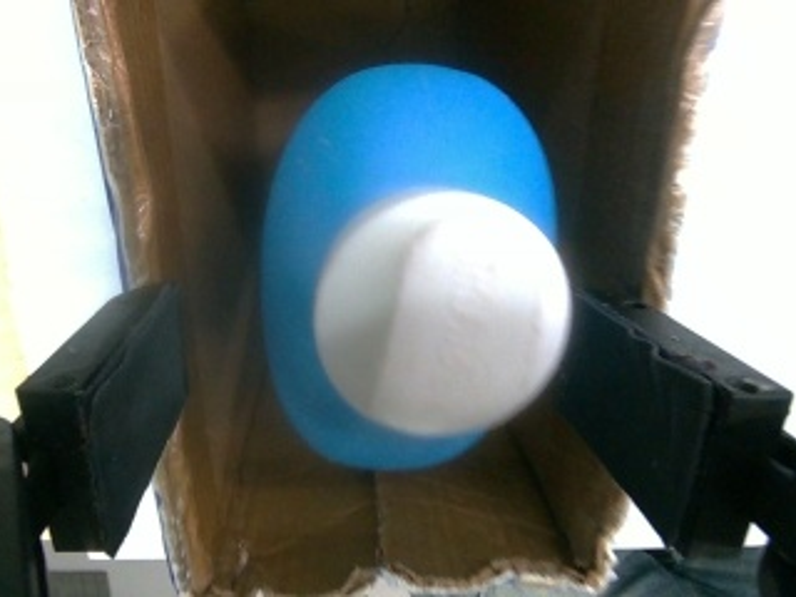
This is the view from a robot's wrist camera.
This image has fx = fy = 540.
> Grasp planning: width of the white cap (meters)?
0.031
> which one is more distant the white cap or the box
box
